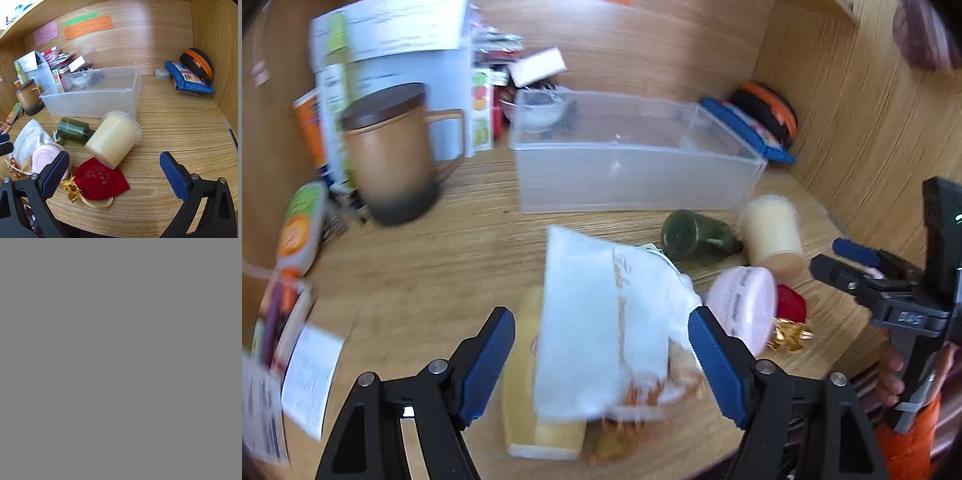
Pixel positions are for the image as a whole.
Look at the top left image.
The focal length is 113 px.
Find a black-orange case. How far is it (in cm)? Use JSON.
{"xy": [198, 62], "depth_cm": 22.1}
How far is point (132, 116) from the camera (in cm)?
22.6
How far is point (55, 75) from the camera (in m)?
0.362
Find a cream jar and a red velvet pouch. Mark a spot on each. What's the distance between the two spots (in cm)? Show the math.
Cream jar: pixel (114, 139), depth: about 14.0 cm
Red velvet pouch: pixel (99, 179), depth: about 13.6 cm
Gap across the image: about 5.9 cm
Depth gap = 14.0 - 13.6 = 0.4 cm
Straight-line distance = sqrt(gap across the image^2 + depth gap^2) = sqrt(5.9^2 + 0.4^2) = 5.9 cm
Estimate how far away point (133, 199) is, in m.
0.123
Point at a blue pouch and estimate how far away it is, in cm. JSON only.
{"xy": [187, 79], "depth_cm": 24.4}
